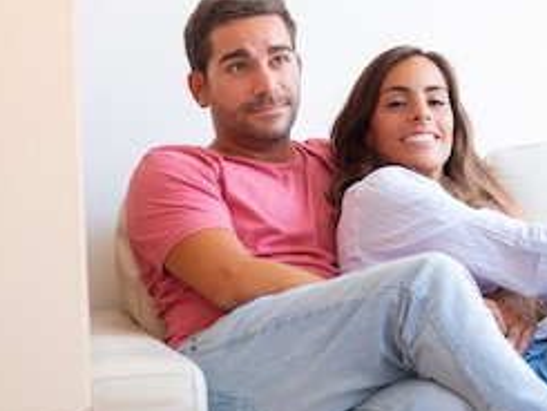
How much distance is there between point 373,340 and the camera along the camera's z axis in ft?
5.85

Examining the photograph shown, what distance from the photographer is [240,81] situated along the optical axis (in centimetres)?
226

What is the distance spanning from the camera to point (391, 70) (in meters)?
2.31

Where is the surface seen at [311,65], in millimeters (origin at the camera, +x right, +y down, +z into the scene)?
(66, -240, 2619)

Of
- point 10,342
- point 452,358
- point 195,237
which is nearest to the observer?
point 10,342

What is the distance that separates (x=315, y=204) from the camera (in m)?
2.30

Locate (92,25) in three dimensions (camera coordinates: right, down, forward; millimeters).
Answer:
(-287, -287, 2473)

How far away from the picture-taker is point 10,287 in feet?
4.53

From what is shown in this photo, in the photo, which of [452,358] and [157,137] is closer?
[452,358]

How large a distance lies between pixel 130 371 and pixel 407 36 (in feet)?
4.06

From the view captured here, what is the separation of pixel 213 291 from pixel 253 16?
0.48m

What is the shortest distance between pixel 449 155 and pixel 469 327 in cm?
64

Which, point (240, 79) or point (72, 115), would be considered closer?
point (72, 115)

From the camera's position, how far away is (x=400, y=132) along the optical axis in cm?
229

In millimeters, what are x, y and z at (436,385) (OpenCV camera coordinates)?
(191, 212, 1776)

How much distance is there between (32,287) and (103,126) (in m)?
1.10

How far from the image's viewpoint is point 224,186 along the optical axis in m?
2.21

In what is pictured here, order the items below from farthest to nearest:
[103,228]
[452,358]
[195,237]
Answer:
[103,228] → [195,237] → [452,358]

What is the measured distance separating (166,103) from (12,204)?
3.77ft

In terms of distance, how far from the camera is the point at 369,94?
232 cm

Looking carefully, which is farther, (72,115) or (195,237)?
(195,237)

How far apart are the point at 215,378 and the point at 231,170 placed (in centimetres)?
43

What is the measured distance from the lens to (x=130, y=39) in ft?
8.17
